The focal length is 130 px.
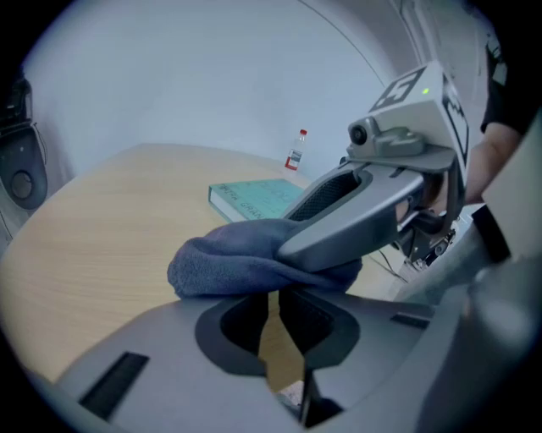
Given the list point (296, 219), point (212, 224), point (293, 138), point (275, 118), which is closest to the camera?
point (296, 219)

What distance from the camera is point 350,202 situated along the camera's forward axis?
3.63 inches

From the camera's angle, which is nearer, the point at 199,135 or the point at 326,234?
the point at 326,234

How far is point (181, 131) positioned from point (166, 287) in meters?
0.968

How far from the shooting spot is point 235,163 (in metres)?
0.564

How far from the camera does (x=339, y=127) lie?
3.346 feet

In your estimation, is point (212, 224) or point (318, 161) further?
point (318, 161)

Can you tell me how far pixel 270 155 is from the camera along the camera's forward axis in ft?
3.242

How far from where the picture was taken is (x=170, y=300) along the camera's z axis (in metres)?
0.089

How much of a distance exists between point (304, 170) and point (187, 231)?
122.6 cm

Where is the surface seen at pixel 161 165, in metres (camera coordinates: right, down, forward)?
(-0.368, -0.173, 0.338)

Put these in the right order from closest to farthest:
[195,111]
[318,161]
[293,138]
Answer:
[195,111], [293,138], [318,161]

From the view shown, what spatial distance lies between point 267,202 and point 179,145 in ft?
2.830

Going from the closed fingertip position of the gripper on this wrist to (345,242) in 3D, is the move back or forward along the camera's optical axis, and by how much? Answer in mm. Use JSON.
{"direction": "back", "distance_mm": 29}

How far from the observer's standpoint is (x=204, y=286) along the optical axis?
58 millimetres

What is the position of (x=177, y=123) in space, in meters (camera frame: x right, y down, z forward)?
(-0.599, -0.604, 0.606)

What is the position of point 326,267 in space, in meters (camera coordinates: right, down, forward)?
(0.045, 0.041, 0.093)

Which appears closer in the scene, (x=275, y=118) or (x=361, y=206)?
(x=361, y=206)

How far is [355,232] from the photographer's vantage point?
0.251 ft

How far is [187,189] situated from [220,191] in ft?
0.376

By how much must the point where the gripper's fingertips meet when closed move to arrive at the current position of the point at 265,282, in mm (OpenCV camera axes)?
(-11, -16, -43)

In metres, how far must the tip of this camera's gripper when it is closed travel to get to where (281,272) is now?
0.030

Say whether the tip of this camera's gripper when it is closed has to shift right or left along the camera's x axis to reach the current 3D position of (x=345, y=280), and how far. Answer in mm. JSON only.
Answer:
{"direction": "right", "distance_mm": 63}

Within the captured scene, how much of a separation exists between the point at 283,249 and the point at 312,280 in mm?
35

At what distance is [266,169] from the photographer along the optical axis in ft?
2.050

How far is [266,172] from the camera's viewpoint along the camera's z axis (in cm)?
58.1
